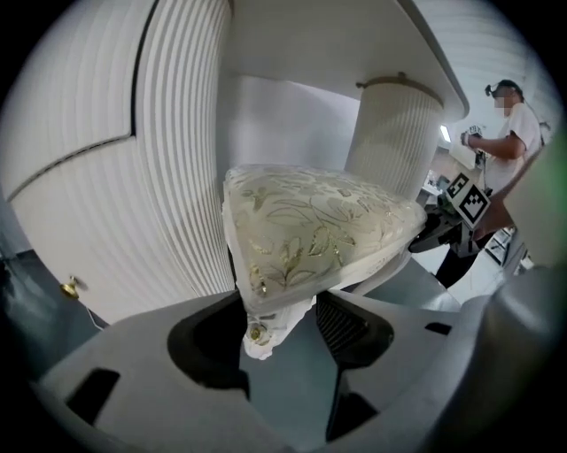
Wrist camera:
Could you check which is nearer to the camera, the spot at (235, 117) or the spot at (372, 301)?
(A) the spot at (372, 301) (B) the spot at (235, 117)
(A)
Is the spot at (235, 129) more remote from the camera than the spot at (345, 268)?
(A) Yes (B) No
(A)
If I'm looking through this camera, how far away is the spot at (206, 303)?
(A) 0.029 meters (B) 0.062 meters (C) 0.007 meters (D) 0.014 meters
(B)
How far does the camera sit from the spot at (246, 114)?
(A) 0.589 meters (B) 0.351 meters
(B)
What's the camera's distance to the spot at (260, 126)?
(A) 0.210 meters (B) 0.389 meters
(B)
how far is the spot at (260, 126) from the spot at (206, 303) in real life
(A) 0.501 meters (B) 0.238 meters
(A)
